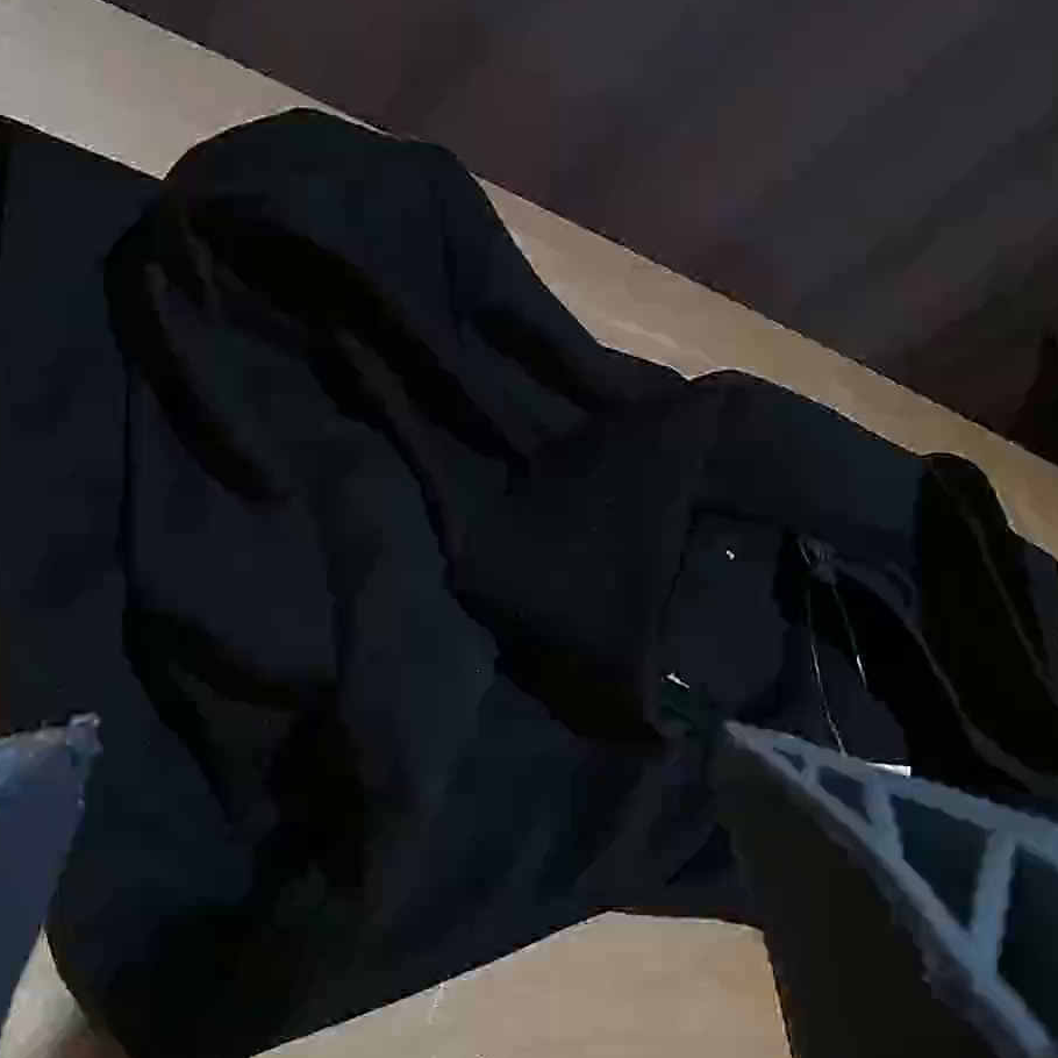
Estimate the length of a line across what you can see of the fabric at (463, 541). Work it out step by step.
Actual span ~ 20.3 cm
Edge pixels: (338, 121), (576, 919)
Apparent span = sqrt((576 - 338)**2 + (919 - 121)**2) = 833 px
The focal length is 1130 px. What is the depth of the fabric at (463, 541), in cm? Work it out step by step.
Distance = focal length * actual span / apparent span = 1130 * 20.3 / 833 = 27.5 cm
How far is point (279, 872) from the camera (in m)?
0.22
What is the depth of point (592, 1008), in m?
0.26
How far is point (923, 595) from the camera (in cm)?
42.9
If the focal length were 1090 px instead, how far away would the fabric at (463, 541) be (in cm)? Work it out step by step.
Distance = focal length * actual span / apparent span = 1090 * 20.3 / 833 = 26.6 cm
